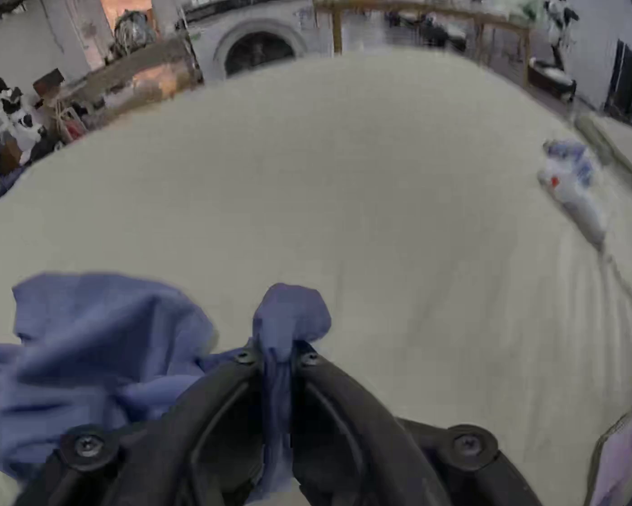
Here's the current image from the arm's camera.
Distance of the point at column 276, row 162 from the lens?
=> Somewhere near 326 mm.
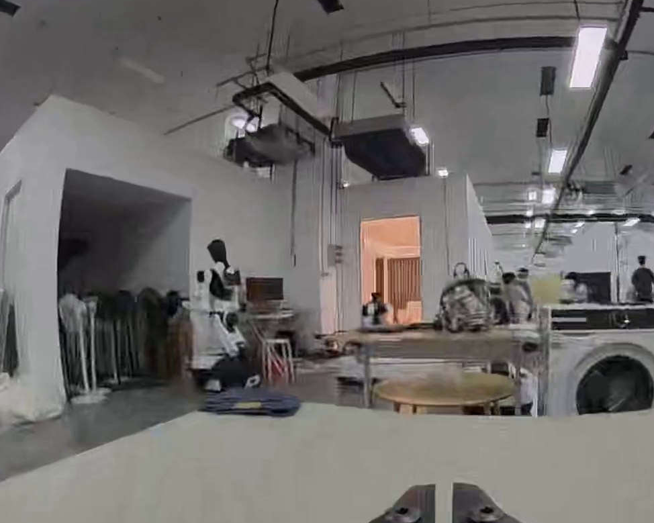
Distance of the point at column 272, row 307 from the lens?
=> Somewhere near 5684 mm.
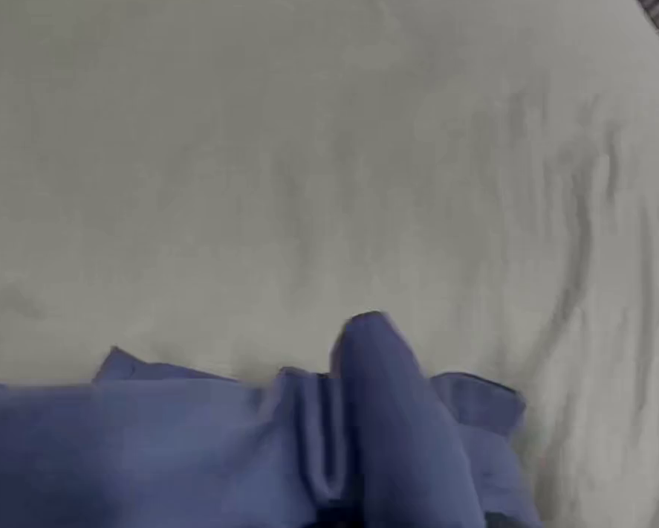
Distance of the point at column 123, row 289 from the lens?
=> Somewhere near 126 mm.
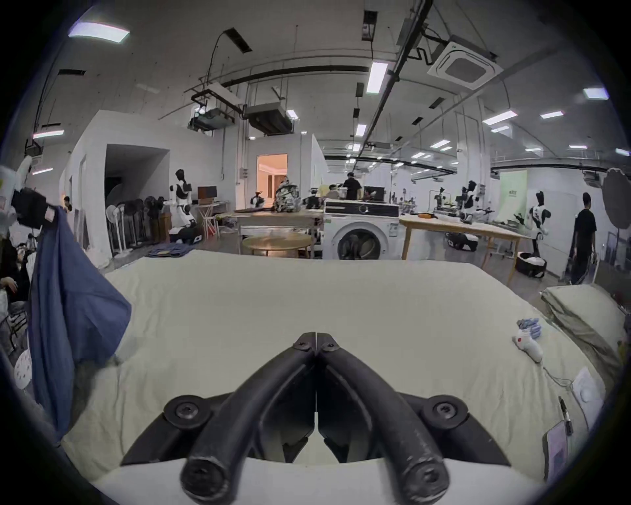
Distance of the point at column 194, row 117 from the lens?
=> Somewhere near 3889 mm.
